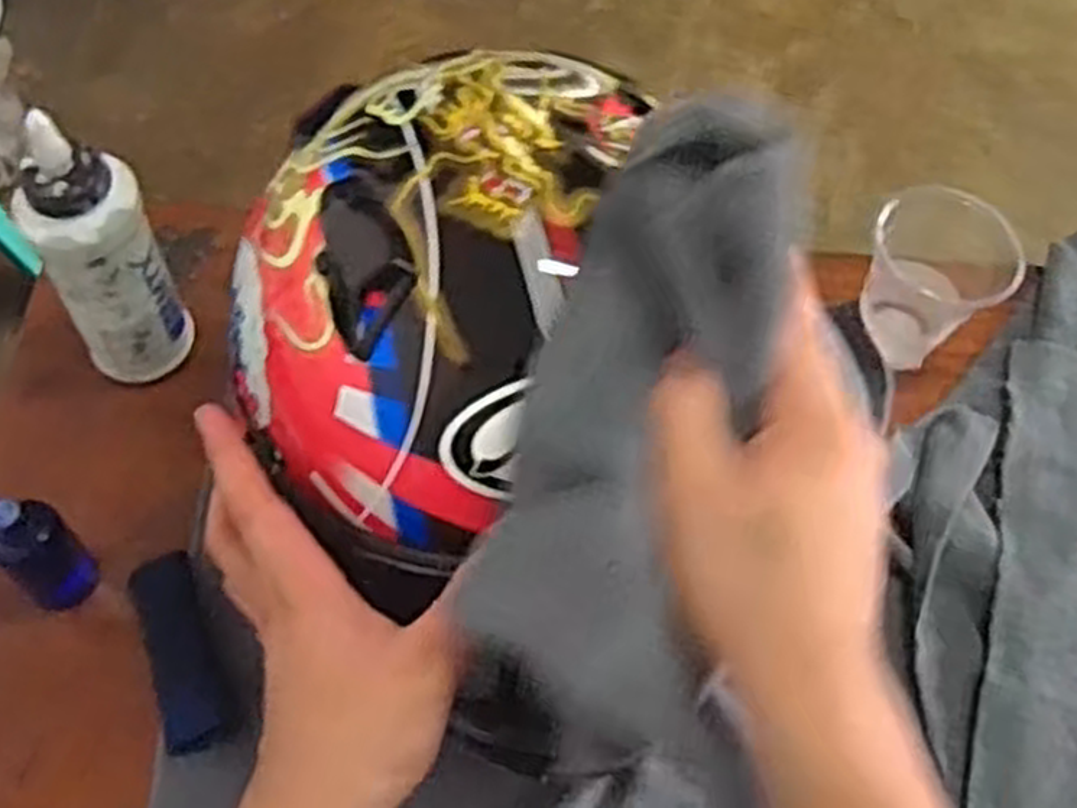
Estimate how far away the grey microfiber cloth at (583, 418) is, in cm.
37.3
